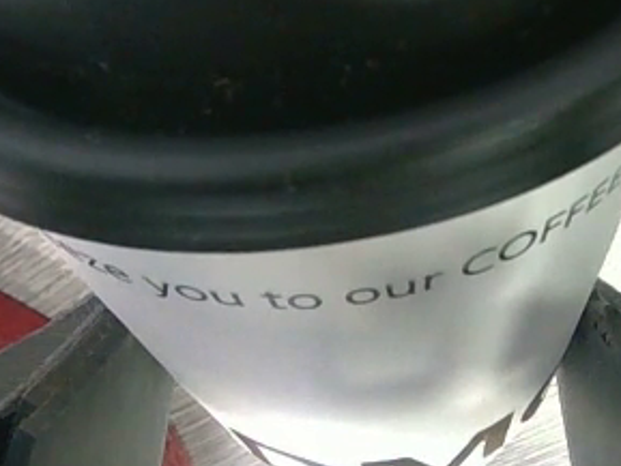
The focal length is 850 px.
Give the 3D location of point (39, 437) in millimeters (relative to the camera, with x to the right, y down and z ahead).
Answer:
(-26, 20, 87)

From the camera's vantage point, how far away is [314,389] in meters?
0.098

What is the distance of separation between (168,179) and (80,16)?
0.51 inches

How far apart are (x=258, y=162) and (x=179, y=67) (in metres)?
0.010

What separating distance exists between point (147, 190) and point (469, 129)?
0.021 metres

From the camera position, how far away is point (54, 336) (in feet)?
0.359

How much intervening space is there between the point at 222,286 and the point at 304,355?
0.018 meters

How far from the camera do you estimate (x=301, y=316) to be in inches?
3.13

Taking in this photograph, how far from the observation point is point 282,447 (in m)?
0.123

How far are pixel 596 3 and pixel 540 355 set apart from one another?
61mm

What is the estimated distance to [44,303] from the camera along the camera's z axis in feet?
0.686

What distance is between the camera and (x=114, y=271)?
0.252 feet

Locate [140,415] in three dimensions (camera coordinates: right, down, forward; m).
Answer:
(-0.023, 0.025, 0.122)

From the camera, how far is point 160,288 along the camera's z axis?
78 mm

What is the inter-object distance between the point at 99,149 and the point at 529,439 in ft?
0.773

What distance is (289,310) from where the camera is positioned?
0.256ft

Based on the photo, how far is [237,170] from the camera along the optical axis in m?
0.054

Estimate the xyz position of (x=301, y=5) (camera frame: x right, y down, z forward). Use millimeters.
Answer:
(-1, -15, 54)
